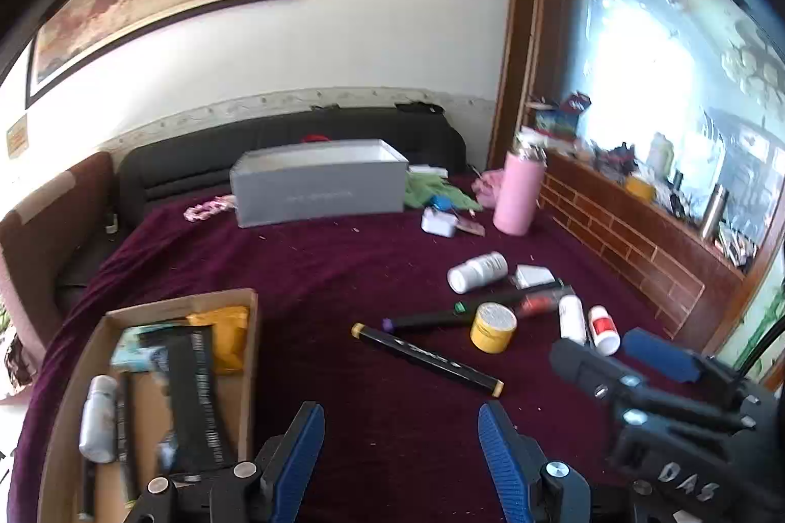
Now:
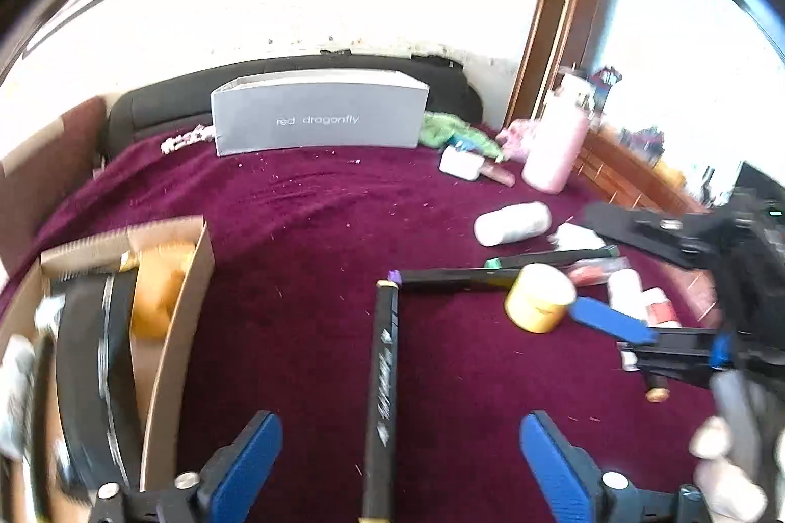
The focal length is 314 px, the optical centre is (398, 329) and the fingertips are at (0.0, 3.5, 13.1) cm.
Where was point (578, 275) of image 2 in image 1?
[528, 307]
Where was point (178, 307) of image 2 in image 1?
[247, 352]
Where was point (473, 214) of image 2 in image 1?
[447, 269]
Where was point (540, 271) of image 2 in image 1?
[491, 309]
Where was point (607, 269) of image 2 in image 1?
[552, 298]
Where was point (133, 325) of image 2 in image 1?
[215, 365]
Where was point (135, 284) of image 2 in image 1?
[212, 337]
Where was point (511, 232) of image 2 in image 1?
[474, 280]
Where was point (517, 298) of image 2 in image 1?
[476, 330]
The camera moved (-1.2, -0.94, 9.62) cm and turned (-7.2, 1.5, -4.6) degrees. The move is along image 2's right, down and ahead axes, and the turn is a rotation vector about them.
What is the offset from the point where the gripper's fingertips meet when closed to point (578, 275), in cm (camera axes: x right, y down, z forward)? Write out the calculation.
Same point in image 1: (528, 307)
Lens distortion: too large to triangulate
Depth ≈ 23.7 cm
Right of the camera ≈ 15.6 cm
Down from the camera ≈ -4.7 cm
From the fingertips = (right, down, depth) - fingertips = (15.6, -4.7, 23.7) - (0.0, 3.5, 13.1) = (15.6, -8.2, 10.6) cm
Between the fingers? no
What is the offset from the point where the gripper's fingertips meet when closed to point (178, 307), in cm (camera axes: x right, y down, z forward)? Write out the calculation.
Same point in image 1: (247, 352)
Lens distortion: too large to triangulate
Depth ≈ 13.1 cm
Right of the camera ≈ -11.2 cm
Down from the camera ≈ -1.1 cm
From the fingertips = (right, down, depth) - fingertips = (-11.2, -1.1, 13.1) - (0.0, 3.5, 13.1) = (-11.2, -4.6, 0.0) cm
Between the fingers? no
